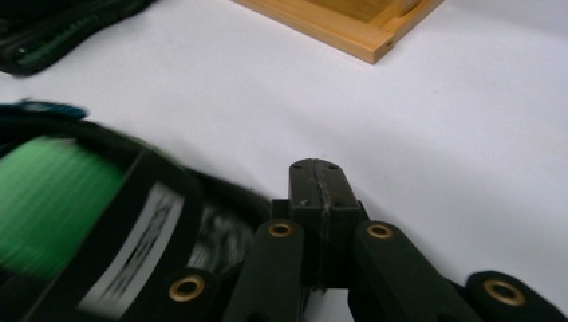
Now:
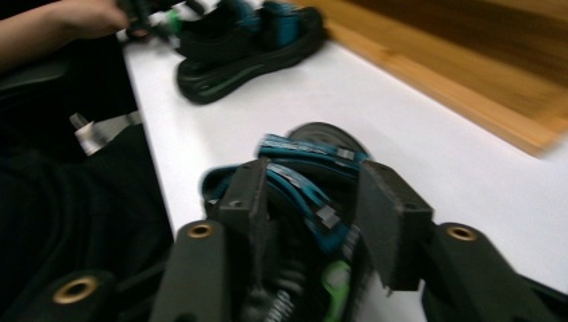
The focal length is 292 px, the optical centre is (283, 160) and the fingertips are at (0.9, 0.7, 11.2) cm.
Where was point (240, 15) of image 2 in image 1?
out of view
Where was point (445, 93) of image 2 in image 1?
[287, 12]
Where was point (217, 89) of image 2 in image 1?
[41, 53]
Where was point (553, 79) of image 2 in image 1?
out of view
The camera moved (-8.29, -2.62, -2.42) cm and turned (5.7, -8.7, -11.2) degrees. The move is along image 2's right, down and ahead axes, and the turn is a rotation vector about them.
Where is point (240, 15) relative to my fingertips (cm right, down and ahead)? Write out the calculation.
Match in image 1: out of view, so can't triangulate
Estimated depth ≈ 29.0 cm
Right of the camera = (x − centre x) × depth ÷ focal length = (240 − 283) × 29.0 ÷ 292 = -4.3 cm
Down from the camera = (y − centre y) × depth ÷ focal length = (15 − 160) × 29.0 ÷ 292 = -14.4 cm
Offset = (right, down, depth) − fingertips = (-4.3, -14.4, 29.0) − (0.9, 0.7, 11.2) = (-5.2, -15.1, 17.8) cm
Between the fingers? no
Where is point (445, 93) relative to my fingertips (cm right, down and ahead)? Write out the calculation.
Match in image 1: (287, 12)
Lens distortion: small
With the camera's turn undone = (287, 12) rotated by (-5.7, 8.7, 11.2) degrees = (356, 52)
Disparity in x = 356 − 445 = -89 px
Pixels from centre = 356 − 283 = 73 px
Depth = (focal length × move right − pixels from centre × move ahead) ÷ disparity = (292 × (-8.29) − 73 × (-2.42)) ÷ (-89) = (-2420.68 − (-176.66)) ÷ (-89) = -2244.02 ÷ (-89) = 25.2 cm
Right of the camera ≈ 14.1 cm
Down from the camera ≈ -5.9 cm
Offset = (right, down, depth) − fingertips = (14.1, -5.9, 25.2) − (0.9, 0.7, 11.2) = (13.2, -6.6, 14.0) cm
Between the fingers? no
